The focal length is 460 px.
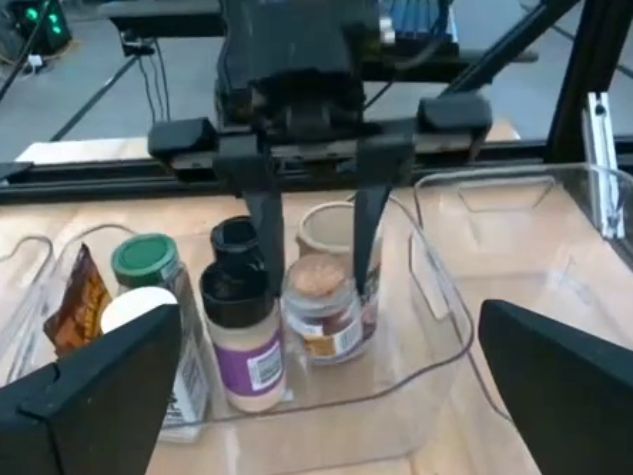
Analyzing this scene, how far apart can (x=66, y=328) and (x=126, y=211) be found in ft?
1.05

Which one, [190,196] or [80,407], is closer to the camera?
[80,407]

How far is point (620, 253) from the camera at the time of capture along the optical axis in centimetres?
45.7

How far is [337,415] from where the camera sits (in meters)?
0.33

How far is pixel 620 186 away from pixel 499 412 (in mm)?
293

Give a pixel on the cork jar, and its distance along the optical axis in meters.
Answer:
(318, 305), 0.233 meters

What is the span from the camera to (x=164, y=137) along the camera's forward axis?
0.24 metres

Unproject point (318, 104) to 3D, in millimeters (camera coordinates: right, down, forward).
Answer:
(1, -66, 229)

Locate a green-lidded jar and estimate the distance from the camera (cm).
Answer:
(144, 258), 30.1 cm

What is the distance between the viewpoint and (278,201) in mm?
253

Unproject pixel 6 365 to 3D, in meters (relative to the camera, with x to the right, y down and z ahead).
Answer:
(-0.182, 0.075, 0.257)

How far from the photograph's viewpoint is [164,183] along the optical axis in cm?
56.2

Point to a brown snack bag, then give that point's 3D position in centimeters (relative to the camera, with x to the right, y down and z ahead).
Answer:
[79, 300], at (-14.2, 3.7, 26.6)

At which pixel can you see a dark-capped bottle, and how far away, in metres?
(243, 324), 0.274 metres

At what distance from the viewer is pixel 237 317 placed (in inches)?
10.64

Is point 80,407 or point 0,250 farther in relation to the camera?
point 0,250

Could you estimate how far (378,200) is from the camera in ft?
0.78

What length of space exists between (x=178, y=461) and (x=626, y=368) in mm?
299

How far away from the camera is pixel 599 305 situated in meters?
0.41

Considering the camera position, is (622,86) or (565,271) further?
(622,86)

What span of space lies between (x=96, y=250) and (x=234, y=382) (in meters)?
0.27
